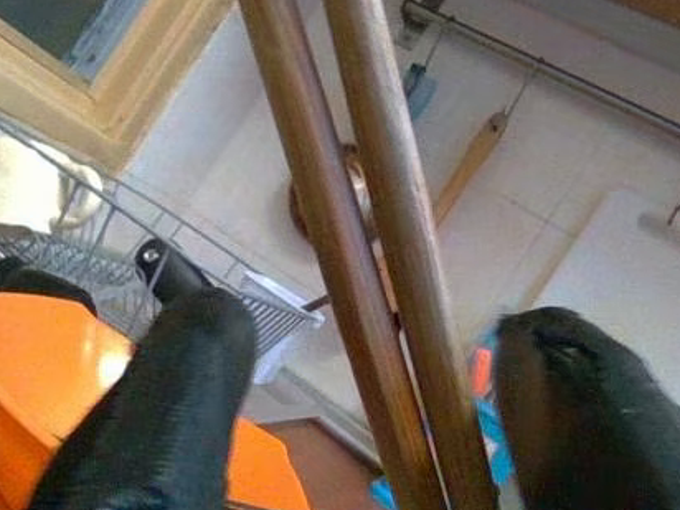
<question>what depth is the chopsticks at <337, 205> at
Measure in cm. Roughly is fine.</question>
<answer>8 cm.</answer>
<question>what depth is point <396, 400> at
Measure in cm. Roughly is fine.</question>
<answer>9 cm.</answer>
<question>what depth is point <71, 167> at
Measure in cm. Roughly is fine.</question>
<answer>54 cm.</answer>
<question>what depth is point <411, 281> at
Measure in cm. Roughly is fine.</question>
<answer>8 cm.</answer>
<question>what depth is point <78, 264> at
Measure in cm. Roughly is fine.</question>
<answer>57 cm.</answer>
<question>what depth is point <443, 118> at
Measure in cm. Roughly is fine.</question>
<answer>85 cm.</answer>
